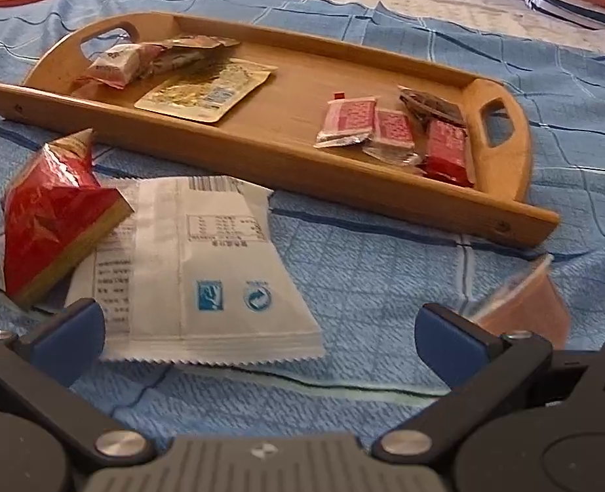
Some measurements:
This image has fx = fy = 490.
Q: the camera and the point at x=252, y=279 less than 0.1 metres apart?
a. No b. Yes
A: a
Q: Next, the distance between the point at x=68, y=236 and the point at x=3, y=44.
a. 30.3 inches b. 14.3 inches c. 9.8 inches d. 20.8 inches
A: b
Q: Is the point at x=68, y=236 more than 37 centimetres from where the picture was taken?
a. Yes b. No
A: b
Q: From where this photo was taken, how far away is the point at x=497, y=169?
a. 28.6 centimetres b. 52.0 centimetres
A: a
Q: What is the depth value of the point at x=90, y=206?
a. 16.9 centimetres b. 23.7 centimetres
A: a
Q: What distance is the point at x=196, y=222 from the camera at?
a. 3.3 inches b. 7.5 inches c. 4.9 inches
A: b
